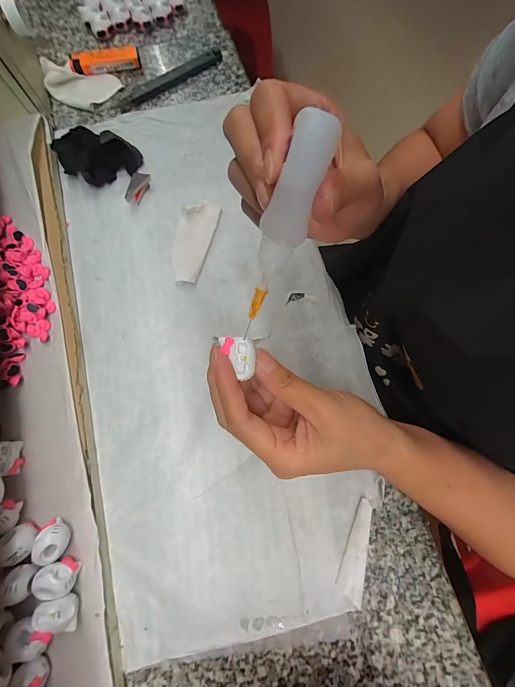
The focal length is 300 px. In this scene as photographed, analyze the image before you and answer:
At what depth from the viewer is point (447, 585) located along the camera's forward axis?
8.85 inches

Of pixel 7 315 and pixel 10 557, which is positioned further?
pixel 7 315

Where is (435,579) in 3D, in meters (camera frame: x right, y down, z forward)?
(0.136, 0.181, 0.226)

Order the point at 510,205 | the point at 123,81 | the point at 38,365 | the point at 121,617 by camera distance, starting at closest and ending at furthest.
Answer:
1. the point at 510,205
2. the point at 121,617
3. the point at 38,365
4. the point at 123,81

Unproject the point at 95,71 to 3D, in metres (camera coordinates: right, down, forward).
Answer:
(-0.195, -0.327, 0.355)

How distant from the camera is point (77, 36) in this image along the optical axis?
38.0cm

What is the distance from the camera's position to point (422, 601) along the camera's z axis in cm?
22.3

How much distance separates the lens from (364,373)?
0.858ft

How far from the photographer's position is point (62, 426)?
239 millimetres

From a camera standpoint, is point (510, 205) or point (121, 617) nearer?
point (510, 205)

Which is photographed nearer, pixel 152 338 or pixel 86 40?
pixel 152 338

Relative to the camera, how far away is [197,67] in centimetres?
35.2

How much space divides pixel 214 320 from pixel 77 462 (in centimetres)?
15.8

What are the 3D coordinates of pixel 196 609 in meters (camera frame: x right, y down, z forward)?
(-0.045, 0.195, 0.217)

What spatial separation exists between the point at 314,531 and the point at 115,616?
158 mm

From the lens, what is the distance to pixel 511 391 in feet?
0.54

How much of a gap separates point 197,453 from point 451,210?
0.25 meters

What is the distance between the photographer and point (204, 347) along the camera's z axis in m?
0.27

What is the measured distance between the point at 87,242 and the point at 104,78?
22.5 cm

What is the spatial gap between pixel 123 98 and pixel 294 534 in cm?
48.1

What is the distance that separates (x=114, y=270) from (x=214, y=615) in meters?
0.30

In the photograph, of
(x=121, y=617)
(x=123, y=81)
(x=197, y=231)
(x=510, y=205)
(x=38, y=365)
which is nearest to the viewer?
(x=510, y=205)

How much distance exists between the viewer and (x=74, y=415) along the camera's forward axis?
0.786ft
